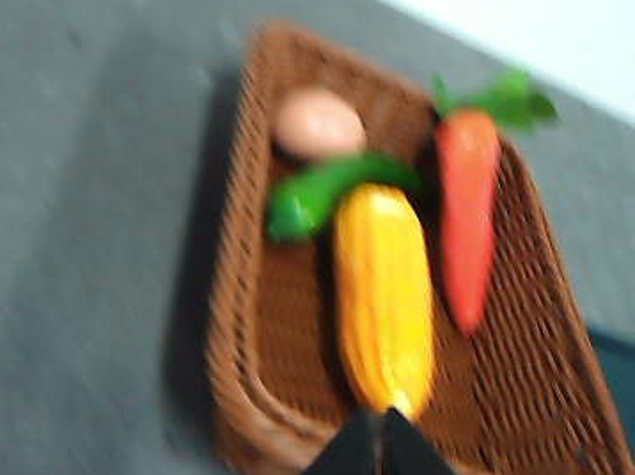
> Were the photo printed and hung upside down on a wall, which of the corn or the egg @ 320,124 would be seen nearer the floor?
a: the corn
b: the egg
b
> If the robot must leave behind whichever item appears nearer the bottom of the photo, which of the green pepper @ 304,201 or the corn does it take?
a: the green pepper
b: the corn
a
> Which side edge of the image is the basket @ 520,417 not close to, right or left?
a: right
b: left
b
